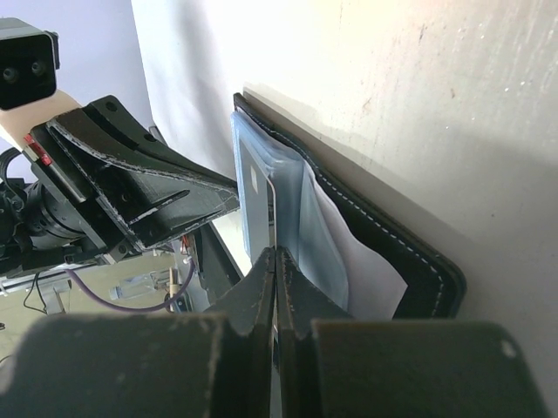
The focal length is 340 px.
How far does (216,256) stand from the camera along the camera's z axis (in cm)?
37.2

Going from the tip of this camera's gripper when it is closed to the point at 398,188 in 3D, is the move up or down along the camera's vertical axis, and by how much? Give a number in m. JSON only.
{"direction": "up", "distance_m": 0.025}

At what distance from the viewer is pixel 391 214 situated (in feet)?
0.339

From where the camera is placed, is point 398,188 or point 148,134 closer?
point 398,188

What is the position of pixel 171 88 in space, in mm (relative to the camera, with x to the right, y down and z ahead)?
(-128, -147, 397)

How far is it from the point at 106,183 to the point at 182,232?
5.8 centimetres

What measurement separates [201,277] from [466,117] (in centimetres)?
42.7

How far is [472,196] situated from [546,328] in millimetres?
31

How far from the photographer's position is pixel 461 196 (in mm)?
80

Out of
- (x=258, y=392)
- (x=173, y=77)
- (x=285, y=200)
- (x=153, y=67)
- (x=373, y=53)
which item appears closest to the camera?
(x=258, y=392)

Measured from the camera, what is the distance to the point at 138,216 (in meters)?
0.226

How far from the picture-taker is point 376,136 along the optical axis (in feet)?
0.333

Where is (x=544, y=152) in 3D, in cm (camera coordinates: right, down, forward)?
(4.9, -1.1, 6.2)

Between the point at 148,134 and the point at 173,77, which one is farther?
the point at 173,77

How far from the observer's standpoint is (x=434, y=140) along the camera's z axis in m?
0.083

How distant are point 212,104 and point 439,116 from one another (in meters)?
0.204

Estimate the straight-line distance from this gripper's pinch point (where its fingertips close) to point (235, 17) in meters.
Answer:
0.125

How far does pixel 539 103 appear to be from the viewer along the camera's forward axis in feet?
0.200

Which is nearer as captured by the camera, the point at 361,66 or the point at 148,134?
the point at 361,66

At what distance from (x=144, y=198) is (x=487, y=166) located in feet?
0.679

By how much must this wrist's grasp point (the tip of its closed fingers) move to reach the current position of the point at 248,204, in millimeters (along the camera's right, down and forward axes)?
(-16, -23, 37)

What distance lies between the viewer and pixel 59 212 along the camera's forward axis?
0.244m

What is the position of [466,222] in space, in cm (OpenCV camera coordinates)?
(4.4, 0.2, 8.0)

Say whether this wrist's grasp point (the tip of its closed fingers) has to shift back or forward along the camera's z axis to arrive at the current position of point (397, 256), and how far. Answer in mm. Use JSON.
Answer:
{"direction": "back", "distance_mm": 52}

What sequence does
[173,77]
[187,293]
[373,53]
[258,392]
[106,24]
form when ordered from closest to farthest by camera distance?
[258,392]
[373,53]
[173,77]
[106,24]
[187,293]

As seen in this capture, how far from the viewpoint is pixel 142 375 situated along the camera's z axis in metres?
0.030

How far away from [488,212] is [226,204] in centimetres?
16.5
